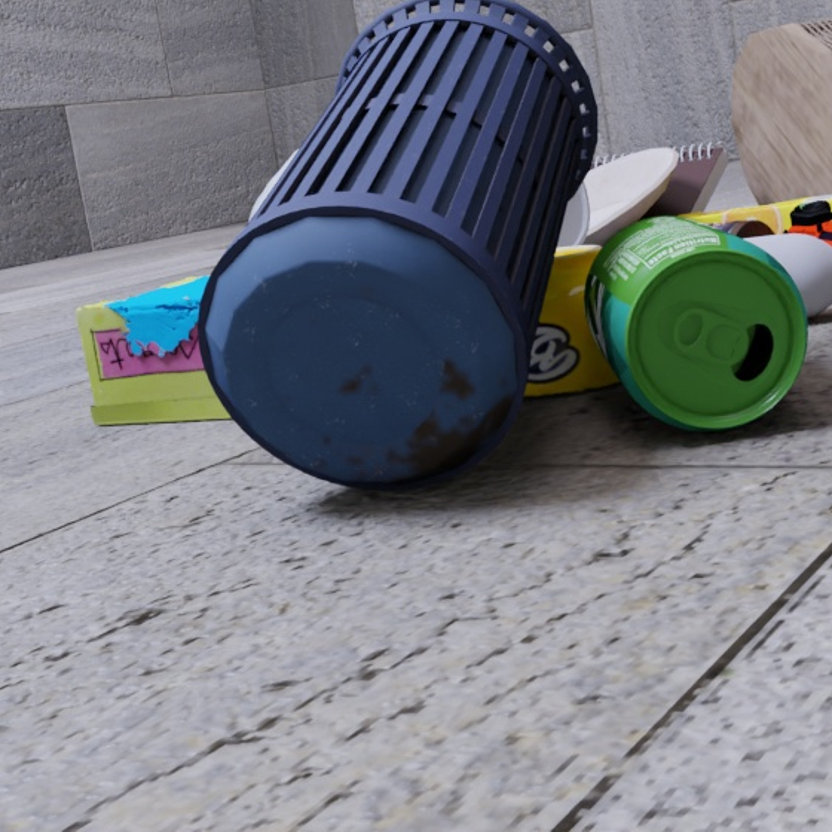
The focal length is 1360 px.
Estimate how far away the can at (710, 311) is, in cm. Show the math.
Edges: (587, 318), (807, 318)
True size ≈ 9.9 cm
Apparent size = 807 - 587 = 220 px
Depth = focal length × true size / apparent size = 1360 × 9.9 / 220 = 61.2 cm
